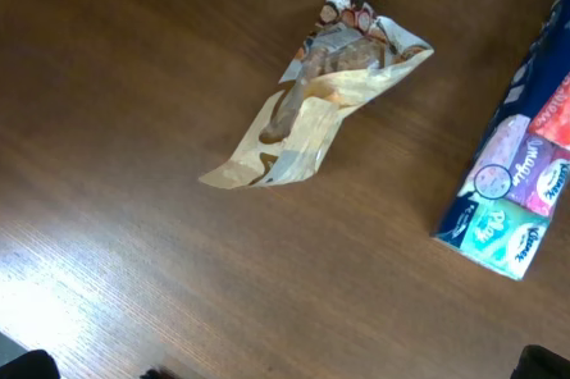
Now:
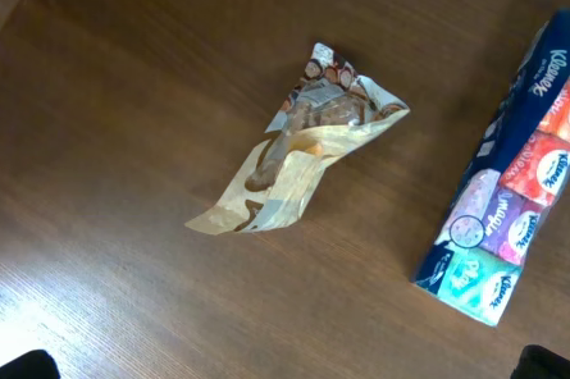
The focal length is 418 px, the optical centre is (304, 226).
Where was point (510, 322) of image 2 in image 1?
[535, 276]
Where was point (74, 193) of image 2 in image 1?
[86, 151]
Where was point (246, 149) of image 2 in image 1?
[260, 101]
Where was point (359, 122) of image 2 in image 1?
[379, 66]
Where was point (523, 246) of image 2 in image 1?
[552, 196]
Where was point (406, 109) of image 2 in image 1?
[430, 50]
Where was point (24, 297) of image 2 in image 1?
[42, 256]
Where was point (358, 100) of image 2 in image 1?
[377, 43]
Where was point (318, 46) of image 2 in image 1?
out of view
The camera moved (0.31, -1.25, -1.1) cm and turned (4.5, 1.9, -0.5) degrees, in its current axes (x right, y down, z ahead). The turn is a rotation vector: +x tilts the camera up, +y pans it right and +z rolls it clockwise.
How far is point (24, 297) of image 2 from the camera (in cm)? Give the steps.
Match in image 1: (42, 256)
Lens distortion: small
Corrected for the turn = (42, 256) rotated by (-4.5, -1.9, 0.5) degrees = (19, 288)
Disparity in y = 288 − 297 = -9 px, too small to triangulate
Estimated depth ≈ 44.1 cm
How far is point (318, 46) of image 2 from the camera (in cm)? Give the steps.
Match in image 1: out of view, so can't triangulate
Estimated depth ≈ 40.7 cm
